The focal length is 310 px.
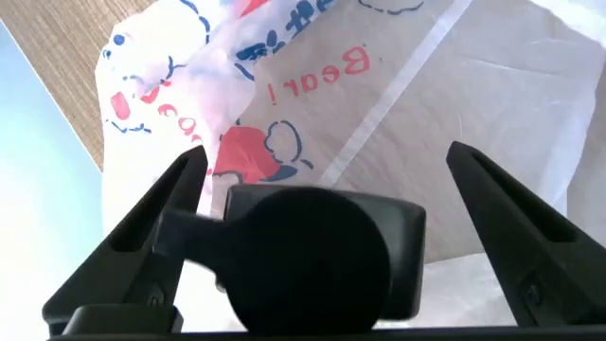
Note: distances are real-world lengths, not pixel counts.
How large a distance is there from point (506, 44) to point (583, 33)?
0.033 metres

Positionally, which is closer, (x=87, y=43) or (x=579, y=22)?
(x=579, y=22)

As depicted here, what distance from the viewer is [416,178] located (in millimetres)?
184

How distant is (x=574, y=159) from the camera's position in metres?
0.157

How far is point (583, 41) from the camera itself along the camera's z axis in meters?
0.157

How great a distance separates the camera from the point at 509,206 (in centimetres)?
8.3

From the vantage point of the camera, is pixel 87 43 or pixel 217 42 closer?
pixel 217 42

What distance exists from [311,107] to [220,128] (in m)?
0.058

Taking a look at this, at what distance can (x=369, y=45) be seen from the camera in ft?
0.623

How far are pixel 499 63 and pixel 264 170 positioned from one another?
149 mm

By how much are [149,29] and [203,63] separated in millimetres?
31

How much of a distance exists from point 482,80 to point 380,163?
74mm

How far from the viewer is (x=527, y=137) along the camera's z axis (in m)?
0.167

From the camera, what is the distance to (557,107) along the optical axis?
0.162 meters

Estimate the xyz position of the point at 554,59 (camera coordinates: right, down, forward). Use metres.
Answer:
(0.133, -0.059, 0.162)

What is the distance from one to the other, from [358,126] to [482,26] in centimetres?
8.9

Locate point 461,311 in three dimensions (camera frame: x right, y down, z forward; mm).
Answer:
(83, 75, 161)

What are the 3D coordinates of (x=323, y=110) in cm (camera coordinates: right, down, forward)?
(1.2, -3.7, 19.3)

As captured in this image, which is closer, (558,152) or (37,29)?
(558,152)

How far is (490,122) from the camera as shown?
0.173 m

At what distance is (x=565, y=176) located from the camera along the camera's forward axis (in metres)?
0.159
